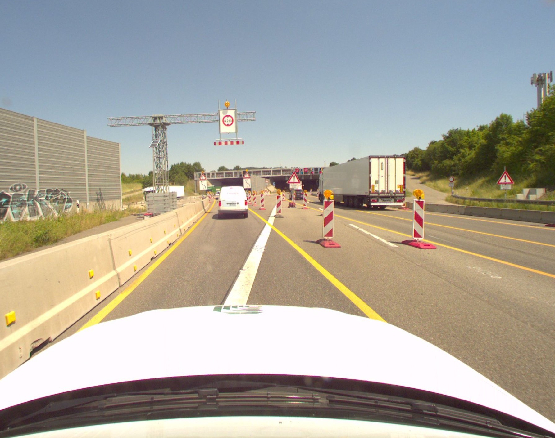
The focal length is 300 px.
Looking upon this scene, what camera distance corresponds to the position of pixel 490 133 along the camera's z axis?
55.8 m

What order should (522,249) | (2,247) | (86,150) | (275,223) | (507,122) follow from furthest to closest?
(507,122)
(86,150)
(275,223)
(522,249)
(2,247)

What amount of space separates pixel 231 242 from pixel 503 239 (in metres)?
8.20

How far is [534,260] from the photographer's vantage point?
7507 mm

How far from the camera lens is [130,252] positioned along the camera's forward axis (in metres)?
5.49

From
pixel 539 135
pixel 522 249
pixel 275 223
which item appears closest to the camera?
pixel 522 249

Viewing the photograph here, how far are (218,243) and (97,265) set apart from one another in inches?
189

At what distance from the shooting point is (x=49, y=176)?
16.1m

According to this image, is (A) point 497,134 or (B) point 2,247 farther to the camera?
(A) point 497,134

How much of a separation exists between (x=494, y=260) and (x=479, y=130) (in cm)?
7936

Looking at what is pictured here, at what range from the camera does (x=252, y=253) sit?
24.3 feet

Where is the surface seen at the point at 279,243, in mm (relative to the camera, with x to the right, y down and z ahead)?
(-23, 687, 8936)

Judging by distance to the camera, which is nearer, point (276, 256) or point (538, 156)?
point (276, 256)

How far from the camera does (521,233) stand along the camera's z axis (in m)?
11.8

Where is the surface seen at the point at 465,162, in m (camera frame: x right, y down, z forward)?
(38.11, -11.91, 68.41)

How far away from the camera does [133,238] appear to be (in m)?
5.79

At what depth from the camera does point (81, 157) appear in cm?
1864

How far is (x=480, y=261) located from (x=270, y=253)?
4424 millimetres

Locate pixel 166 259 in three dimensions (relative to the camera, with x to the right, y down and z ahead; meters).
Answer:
(-2.64, 0.94, 6.85)

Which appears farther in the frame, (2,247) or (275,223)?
(275,223)

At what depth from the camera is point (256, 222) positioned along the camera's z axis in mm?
14643

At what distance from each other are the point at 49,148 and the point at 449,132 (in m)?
80.9

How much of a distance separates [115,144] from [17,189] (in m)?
9.46
